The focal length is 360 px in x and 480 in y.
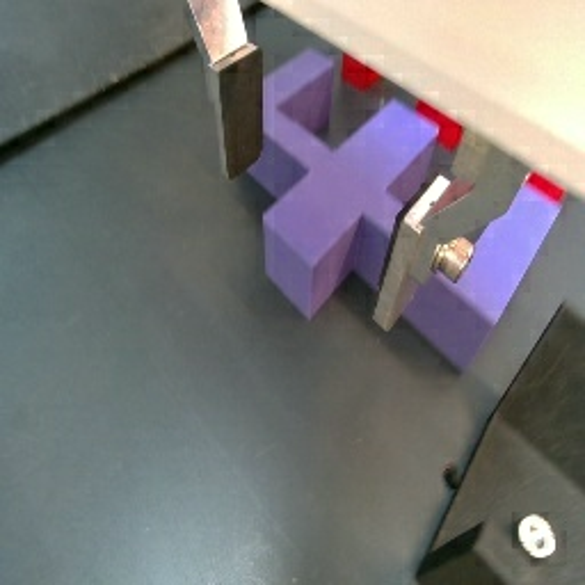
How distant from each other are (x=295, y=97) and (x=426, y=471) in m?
0.161

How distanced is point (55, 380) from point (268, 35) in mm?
251

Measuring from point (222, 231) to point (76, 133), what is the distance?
0.124 meters

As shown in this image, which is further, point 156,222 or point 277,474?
point 156,222

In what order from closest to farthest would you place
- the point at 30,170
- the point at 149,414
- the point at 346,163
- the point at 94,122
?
the point at 149,414, the point at 346,163, the point at 30,170, the point at 94,122

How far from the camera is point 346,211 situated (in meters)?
0.160

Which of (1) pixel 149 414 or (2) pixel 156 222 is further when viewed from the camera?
(2) pixel 156 222

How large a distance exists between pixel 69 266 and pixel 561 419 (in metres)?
0.224

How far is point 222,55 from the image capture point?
0.396 ft

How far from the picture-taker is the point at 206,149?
8.94 inches

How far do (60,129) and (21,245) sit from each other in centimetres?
7.9

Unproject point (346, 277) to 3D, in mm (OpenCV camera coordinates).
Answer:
(31, -7, 181)

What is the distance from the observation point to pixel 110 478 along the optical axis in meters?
0.136

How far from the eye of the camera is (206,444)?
14.3 cm

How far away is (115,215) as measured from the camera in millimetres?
200

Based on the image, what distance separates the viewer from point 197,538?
12.7 centimetres

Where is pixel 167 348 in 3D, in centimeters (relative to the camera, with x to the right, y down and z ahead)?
(-5.3, 1.8, 16.2)

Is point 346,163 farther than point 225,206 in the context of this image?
No

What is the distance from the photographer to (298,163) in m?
0.177

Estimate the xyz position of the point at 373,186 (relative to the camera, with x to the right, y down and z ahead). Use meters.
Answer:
(0.041, -0.038, 0.167)

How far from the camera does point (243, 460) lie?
0.459 feet

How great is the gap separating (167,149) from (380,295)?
0.161 m

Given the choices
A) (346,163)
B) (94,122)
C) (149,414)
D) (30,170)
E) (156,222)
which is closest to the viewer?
(149,414)
